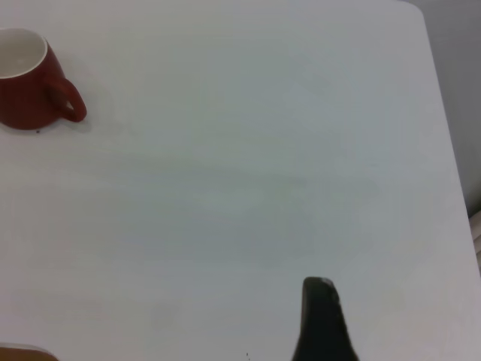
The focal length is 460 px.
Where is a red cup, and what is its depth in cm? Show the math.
Location: (37, 93)
Edge pixels: (43, 37), (43, 126)
Size in pixels = 126 − 37 = 89 px
Actual size ≈ 10.2 cm
Depth = focal length × actual size / size in pixels = 460 × 10.2 / 89 = 52.7 cm
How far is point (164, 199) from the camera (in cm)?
51.8
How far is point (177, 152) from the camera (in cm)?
55.2
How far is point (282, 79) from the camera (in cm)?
62.4
